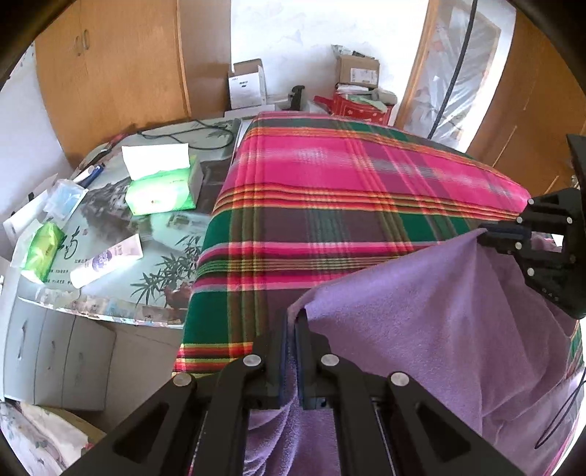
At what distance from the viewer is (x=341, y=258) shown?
7.03 inches

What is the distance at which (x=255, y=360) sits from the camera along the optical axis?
3.11 inches

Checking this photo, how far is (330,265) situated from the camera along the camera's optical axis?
17.5cm

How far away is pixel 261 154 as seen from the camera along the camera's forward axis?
24.4cm

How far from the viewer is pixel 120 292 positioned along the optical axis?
0.893 ft

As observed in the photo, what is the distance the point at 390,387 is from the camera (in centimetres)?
6.1

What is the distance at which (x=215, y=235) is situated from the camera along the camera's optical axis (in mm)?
180

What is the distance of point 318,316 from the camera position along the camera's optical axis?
131mm

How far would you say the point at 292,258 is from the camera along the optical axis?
17.4cm

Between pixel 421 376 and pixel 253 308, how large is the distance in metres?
0.13

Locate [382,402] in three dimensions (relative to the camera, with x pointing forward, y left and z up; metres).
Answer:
(0.062, -0.032, -0.051)

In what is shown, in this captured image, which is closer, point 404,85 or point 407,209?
point 407,209

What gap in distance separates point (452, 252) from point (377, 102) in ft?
3.09

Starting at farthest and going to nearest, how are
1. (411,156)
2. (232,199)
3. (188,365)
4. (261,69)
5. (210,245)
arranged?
(261,69) > (411,156) > (232,199) > (210,245) > (188,365)

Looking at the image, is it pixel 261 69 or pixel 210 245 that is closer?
pixel 210 245

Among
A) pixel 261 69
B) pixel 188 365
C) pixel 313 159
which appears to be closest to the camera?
pixel 188 365

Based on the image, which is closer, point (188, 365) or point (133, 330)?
point (188, 365)

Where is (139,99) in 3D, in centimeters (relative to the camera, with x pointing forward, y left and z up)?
(50.2, 52.7, 55.3)

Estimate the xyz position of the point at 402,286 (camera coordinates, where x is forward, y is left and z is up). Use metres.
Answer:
(0.147, -0.081, -0.021)

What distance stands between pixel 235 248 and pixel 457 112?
6.328 feet

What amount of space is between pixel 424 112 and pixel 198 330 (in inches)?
72.34

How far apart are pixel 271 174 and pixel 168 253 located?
21.0 cm

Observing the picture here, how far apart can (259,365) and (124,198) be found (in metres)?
0.49
